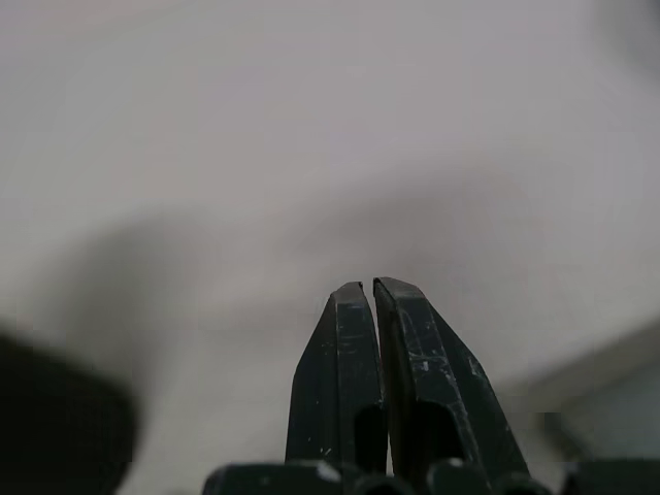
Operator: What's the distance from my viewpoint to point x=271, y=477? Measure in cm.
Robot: 5.2
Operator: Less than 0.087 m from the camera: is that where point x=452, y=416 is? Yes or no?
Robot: Yes
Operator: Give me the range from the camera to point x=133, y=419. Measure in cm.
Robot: 17.4
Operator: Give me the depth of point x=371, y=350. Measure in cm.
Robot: 6.8
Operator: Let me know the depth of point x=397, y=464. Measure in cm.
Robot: 7.0
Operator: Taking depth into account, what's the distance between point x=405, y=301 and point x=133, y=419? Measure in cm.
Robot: 15.0
